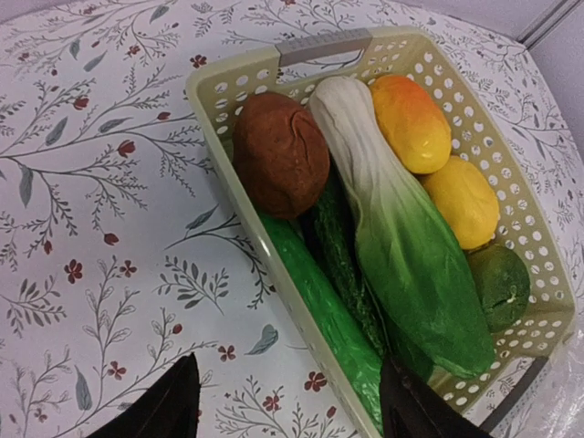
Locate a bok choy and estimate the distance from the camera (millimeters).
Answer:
[401, 247], 177 millimeters

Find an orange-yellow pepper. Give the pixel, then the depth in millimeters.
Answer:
[411, 123], 204 millimeters

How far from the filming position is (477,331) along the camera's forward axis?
0.511ft

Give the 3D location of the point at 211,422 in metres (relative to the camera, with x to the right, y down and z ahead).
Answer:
(-0.055, 0.148, 0.182)

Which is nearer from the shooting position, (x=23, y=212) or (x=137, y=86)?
(x=23, y=212)

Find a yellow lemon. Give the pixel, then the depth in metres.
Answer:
(463,202), 0.208 metres

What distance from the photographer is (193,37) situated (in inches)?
10.57

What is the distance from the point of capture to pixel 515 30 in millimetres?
439

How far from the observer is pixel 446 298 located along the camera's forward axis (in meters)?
0.16

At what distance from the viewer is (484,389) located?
6.83 inches

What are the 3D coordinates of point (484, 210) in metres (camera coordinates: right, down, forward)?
(0.150, -0.003, 0.206)

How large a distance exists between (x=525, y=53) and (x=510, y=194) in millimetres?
452

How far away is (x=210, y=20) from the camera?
0.916 ft

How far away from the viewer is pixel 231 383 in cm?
19.4

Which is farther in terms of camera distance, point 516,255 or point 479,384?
point 516,255

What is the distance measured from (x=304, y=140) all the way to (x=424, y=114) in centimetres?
10.2

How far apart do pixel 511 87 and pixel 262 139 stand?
434mm

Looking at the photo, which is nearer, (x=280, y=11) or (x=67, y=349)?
(x=67, y=349)

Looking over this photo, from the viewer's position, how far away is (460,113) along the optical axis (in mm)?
226

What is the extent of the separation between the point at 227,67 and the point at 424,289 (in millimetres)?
172
